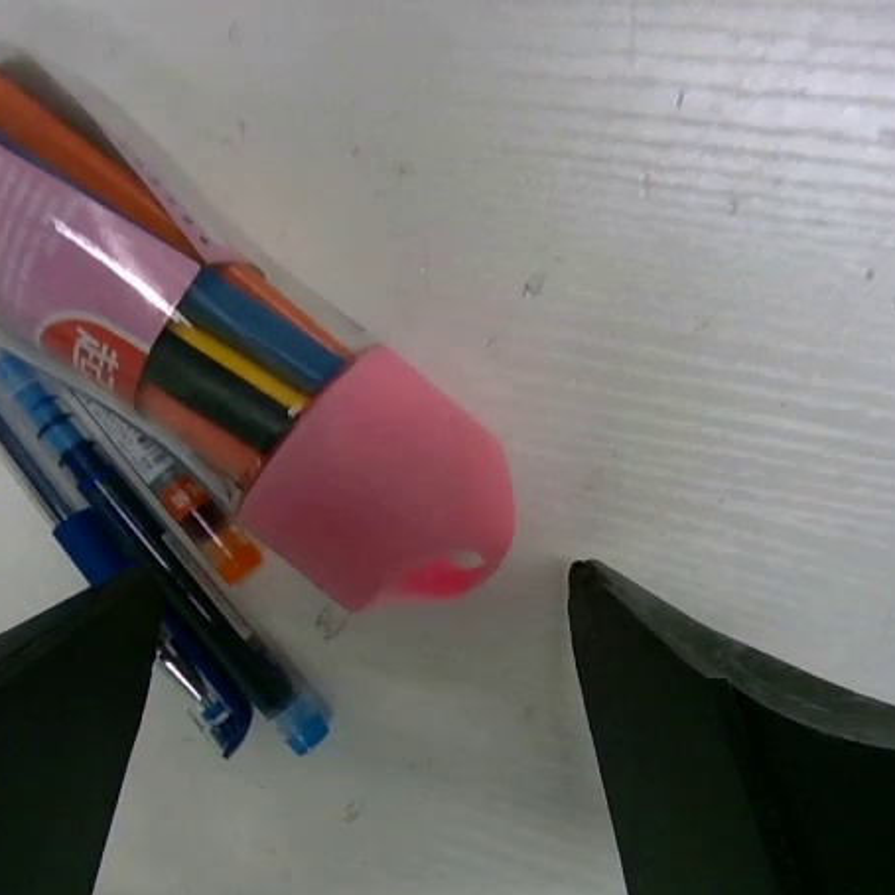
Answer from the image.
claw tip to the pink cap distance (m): 0.030
